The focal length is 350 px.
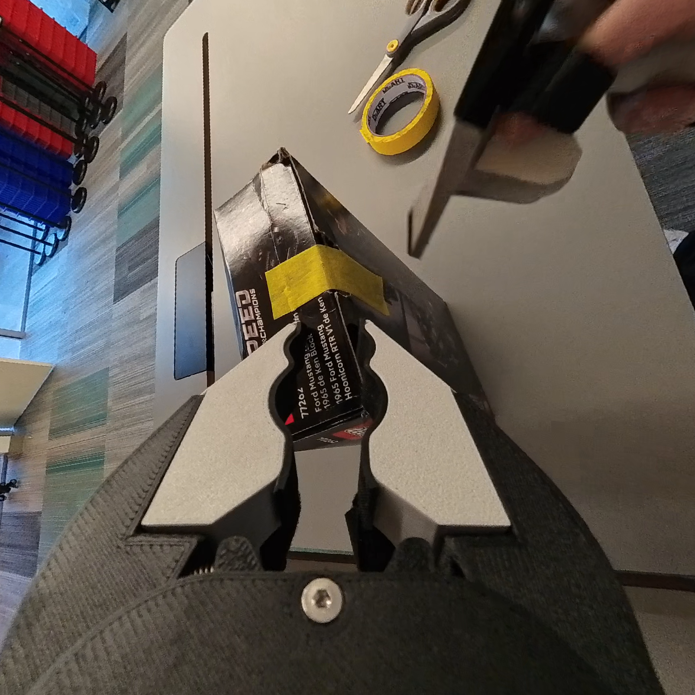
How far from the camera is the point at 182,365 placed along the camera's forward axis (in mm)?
630

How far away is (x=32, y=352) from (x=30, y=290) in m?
0.769

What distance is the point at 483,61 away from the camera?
140mm

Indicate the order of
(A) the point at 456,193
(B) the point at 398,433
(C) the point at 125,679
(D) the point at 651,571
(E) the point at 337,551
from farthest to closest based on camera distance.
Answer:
(E) the point at 337,551 > (D) the point at 651,571 > (A) the point at 456,193 > (B) the point at 398,433 > (C) the point at 125,679

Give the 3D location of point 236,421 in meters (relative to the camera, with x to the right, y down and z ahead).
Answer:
(-0.028, 0.019, 0.085)

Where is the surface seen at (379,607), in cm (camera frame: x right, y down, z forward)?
(0.4, 3.7, 4.8)

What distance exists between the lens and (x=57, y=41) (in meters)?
3.248

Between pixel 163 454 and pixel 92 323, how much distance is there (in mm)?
3150

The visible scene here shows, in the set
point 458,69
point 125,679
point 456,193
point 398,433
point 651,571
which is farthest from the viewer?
point 458,69

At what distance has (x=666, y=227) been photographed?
926 millimetres

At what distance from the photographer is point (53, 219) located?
325.9 cm

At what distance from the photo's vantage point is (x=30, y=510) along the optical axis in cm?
258.0

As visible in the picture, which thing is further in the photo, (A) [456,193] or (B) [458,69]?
(B) [458,69]

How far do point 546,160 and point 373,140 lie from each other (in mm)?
353

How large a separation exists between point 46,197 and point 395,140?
157.86 inches

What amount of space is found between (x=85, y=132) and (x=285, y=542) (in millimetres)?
4540

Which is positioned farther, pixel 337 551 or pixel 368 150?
pixel 368 150

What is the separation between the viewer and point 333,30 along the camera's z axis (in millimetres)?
579

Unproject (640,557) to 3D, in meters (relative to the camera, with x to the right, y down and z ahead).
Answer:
(0.227, 0.165, 0.277)

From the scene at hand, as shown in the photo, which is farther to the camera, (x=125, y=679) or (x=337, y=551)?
(x=337, y=551)

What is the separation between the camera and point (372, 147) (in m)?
0.476

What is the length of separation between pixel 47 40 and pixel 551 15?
493.9cm

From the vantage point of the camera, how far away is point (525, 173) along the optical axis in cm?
16.1
